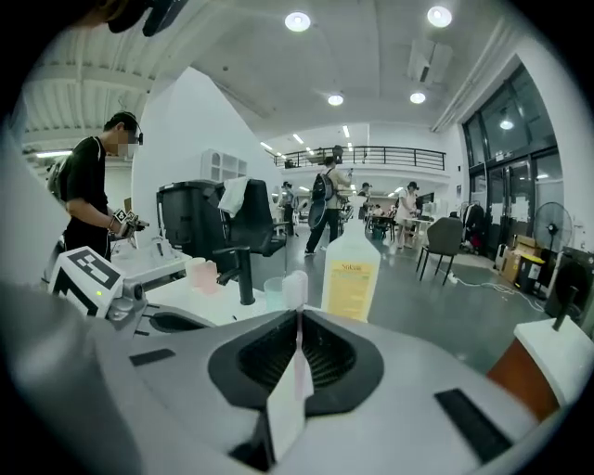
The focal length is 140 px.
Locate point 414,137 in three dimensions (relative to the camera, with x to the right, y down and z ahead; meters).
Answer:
(4.453, -4.050, 3.742)

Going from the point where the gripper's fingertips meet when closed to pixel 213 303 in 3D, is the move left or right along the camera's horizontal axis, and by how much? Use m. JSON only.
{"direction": "left", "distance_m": 0.268}

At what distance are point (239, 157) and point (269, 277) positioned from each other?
2.796 m

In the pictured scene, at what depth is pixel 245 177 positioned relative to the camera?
2.947 feet

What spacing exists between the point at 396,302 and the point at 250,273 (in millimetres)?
1397

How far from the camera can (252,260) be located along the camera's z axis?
2.010 m

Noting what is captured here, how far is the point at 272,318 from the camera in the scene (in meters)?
0.088

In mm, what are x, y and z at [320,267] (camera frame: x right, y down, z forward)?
(294, 366, 1936)

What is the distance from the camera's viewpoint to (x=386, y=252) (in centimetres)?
264.5

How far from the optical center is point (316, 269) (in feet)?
6.147

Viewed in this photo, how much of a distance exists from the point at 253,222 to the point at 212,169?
1927 mm

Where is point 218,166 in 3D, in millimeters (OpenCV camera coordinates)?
(-1510, -1402, 2201)

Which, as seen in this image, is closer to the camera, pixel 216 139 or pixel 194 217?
pixel 194 217

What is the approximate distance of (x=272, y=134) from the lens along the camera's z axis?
543.9 centimetres

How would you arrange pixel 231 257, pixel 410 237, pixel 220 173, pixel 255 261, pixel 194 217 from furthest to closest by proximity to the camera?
pixel 410 237, pixel 220 173, pixel 255 261, pixel 231 257, pixel 194 217

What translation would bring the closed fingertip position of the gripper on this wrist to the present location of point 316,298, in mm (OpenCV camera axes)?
(160, 478, 1149)

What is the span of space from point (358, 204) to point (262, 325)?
8.86 inches

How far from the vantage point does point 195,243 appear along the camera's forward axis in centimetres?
109.4

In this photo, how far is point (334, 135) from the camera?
5.065 meters

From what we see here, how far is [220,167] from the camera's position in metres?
2.241

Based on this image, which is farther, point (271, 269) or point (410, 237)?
point (410, 237)

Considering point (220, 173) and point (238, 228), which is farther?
point (220, 173)

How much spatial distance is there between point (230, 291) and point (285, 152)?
723.6 centimetres

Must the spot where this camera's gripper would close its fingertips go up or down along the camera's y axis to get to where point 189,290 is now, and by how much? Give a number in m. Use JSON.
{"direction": "down", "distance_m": 0.132}

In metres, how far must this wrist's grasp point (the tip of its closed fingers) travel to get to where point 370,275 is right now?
0.171

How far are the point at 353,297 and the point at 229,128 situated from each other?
3.680 metres

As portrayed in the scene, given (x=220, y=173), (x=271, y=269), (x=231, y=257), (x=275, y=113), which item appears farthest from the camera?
(x=275, y=113)
